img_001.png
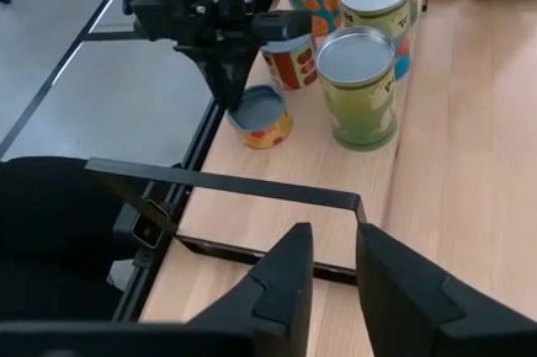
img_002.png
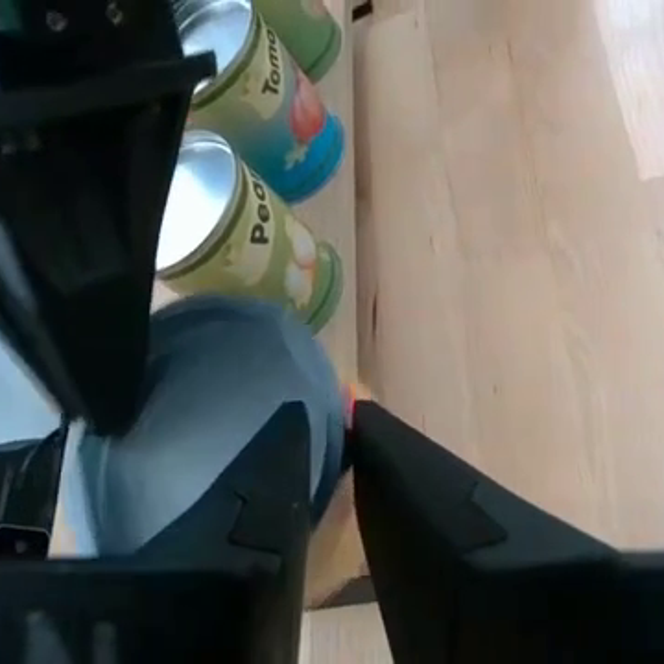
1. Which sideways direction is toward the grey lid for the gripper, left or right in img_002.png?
Left.
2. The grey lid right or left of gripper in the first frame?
Right.
